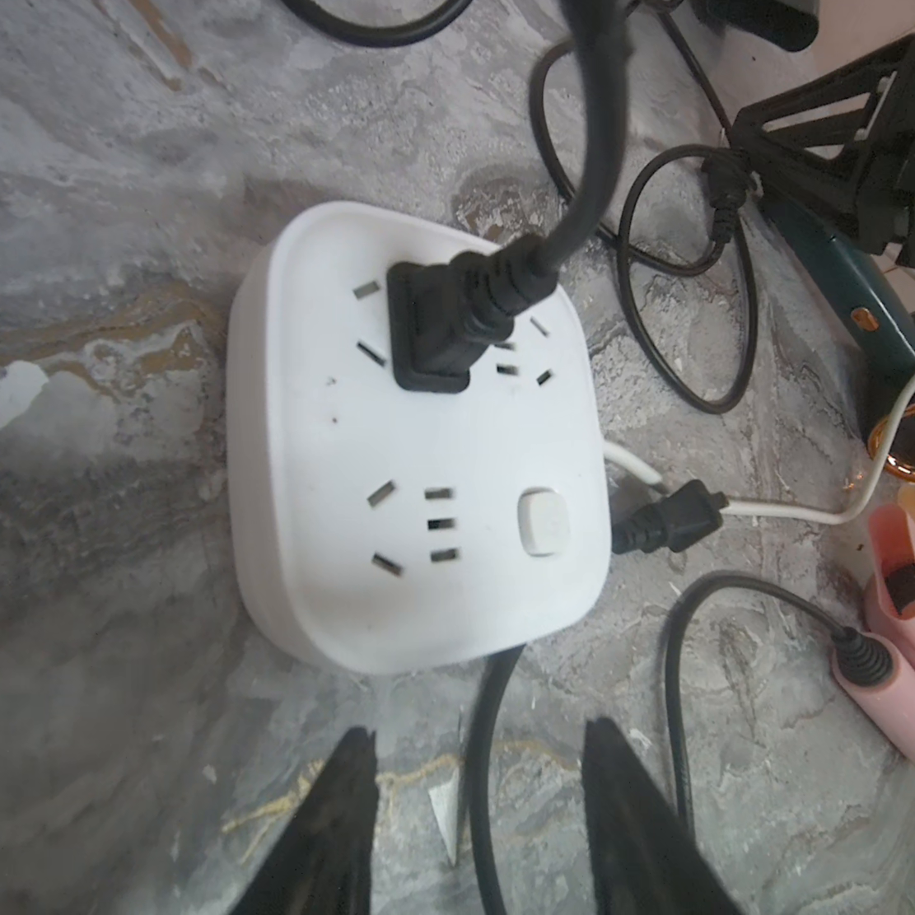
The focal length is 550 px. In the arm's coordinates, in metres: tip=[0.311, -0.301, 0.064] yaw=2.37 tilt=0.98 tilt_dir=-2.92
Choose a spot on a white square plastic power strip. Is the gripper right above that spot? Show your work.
White square plastic power strip: at (422, 455)
Where the gripper would land: (354, 712)
Offset right in the picture ≈ -0.004 m
Offset up in the picture ≈ 0.051 m
Picture right, in the arm's axes = (cos(yaw), sin(yaw)) = (cos(2.37), sin(2.37)) = (-0.717, 0.697)
Picture up, in the arm's axes = (-sin(yaw), cos(yaw)) = (-0.697, -0.717)
Move = offset right × picture right + offset up × picture up = -0.004 × (-0.717, 0.697) + 0.051 × (-0.697, -0.717) = (-0.033, -0.039) m
Goal = tip + move = (0.311, -0.301) + (-0.033, -0.039) = (0.278, -0.340) m
Length of the move = √((-0.033)² + (-0.039)²) = 0.051 m
Lined up (within 0.02 m)? 0.051 ≥ 0.02, so no
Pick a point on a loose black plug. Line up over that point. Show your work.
Loose black plug: at (673, 517)
Where the gripper would land: (354, 712)
Offset right in the picture ≈ 0.107 m
Offset up in the picture ≈ 0.051 m
Picture right, in the arm's axes = (cos(yaw), sin(yaw)) = (cos(2.37), sin(2.37)) = (-0.717, 0.697)
Picture up, in the arm's axes = (-sin(yaw), cos(yaw)) = (-0.697, -0.717)
Move = offset right × picture right + offset up × picture up = 0.107 × (-0.717, 0.697) + 0.051 × (-0.697, -0.717) = (-0.112, 0.038) m
Goal = tip + move = (0.311, -0.301) + (-0.112, 0.038) = (0.199, -0.263) m
Length of the move = √((-0.112)² + 0.038²) = 0.118 m
Already lined up (within 0.02 m)? 0.118 ≥ 0.02, so no
